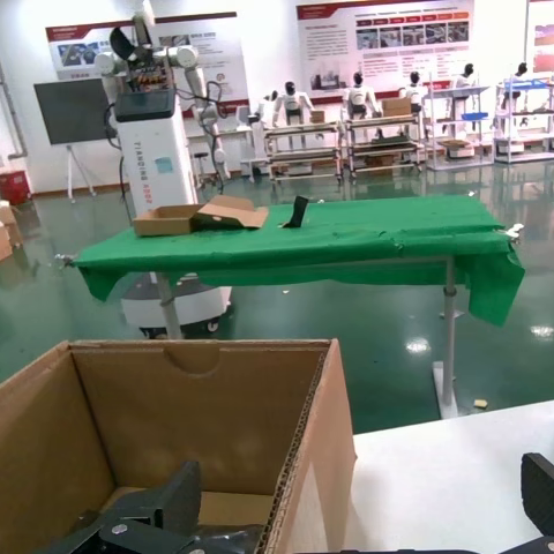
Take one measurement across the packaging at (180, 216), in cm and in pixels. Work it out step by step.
Actual size ≈ 44.3 cm
Opposite edges: (134, 220), (267, 209)
Apparent size = √((267 - 134)² + (220 - 209)²) = 133 px
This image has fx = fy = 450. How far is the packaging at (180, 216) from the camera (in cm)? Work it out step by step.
Distance = focal length × actual size / apparent size = 450 × 44.3 / 133 = 149.9 cm
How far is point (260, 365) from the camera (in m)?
0.374
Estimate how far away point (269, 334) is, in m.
2.285
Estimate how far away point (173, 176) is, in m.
2.156
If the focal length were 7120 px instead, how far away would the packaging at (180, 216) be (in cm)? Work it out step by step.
Distance = focal length × actual size / apparent size = 7120 × 44.3 / 133 = 2371.5 cm
